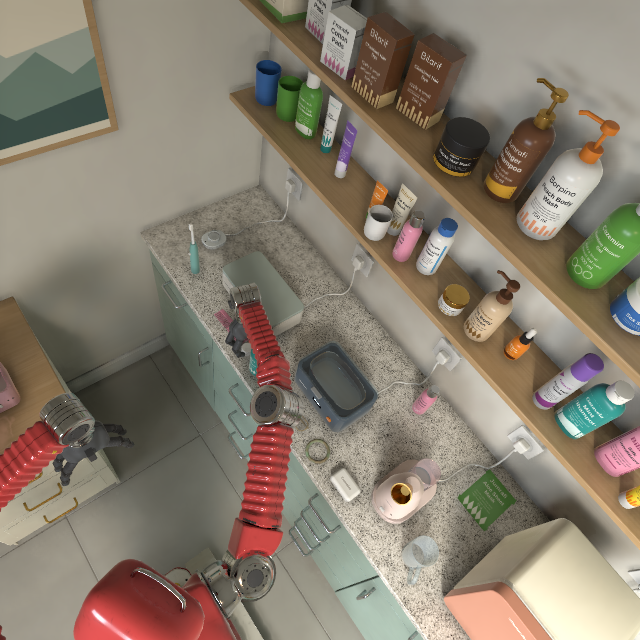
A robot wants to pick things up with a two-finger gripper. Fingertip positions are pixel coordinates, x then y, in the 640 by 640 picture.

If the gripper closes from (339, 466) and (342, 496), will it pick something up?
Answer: No

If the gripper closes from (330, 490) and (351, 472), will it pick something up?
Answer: Yes

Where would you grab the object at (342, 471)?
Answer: [[333, 493], [353, 476]]

